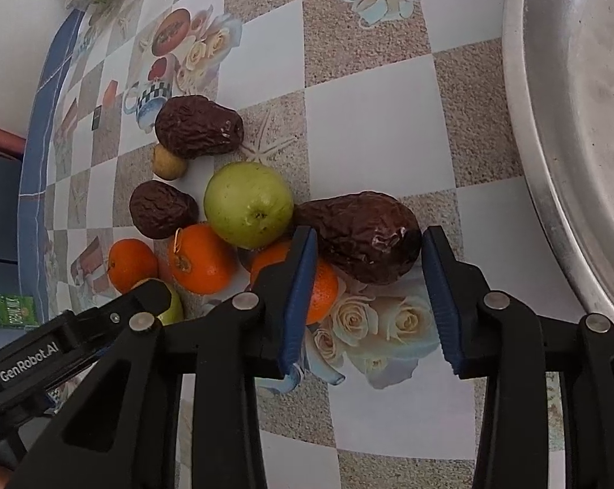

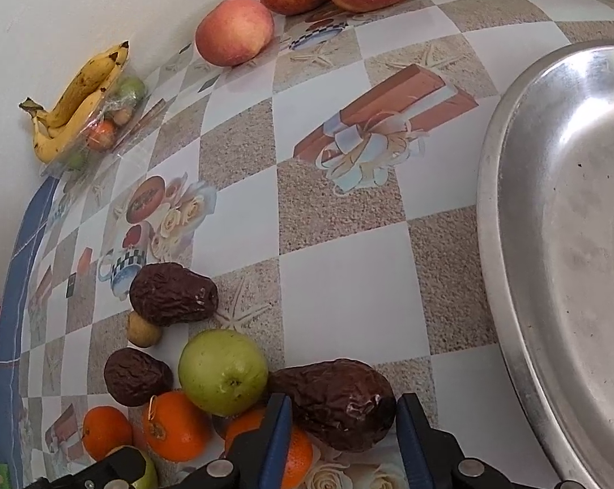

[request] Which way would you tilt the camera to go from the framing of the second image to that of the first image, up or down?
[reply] down
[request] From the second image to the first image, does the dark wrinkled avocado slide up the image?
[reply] yes
